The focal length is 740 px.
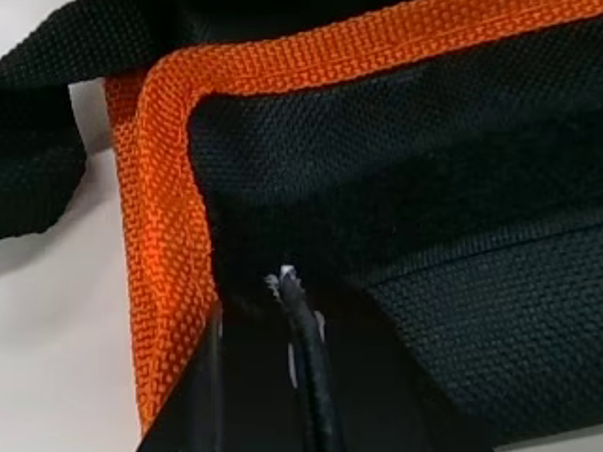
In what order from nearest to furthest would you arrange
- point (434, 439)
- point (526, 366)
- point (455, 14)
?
point (434, 439), point (526, 366), point (455, 14)

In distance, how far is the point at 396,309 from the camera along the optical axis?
9.8cm

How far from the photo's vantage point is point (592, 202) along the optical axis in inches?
3.98

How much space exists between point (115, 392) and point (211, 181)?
33 mm

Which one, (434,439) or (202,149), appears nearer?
(434,439)

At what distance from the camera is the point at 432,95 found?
11.2 centimetres

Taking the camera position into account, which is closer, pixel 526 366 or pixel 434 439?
pixel 434 439

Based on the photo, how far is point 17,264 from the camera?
11.3 centimetres

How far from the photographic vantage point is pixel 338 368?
0.234 ft

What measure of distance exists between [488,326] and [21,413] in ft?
0.210

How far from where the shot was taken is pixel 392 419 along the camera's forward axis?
0.067 metres

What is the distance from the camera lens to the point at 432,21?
11.6 cm

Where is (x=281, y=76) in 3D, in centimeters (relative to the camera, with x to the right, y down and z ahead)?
(-0.3, -2.3, 11.5)

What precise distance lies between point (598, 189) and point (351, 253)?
3.3 cm

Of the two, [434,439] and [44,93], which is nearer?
[434,439]

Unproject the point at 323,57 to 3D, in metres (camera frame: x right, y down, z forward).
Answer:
(0.003, -0.026, 0.116)

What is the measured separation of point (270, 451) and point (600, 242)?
0.056 m

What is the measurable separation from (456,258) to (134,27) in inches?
2.37

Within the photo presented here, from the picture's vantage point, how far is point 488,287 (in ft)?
0.321

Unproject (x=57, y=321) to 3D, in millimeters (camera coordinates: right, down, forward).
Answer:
(-37, 14, 107)

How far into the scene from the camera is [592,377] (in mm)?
94

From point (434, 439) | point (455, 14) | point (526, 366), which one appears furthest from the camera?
point (455, 14)

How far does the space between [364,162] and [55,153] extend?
0.049 meters
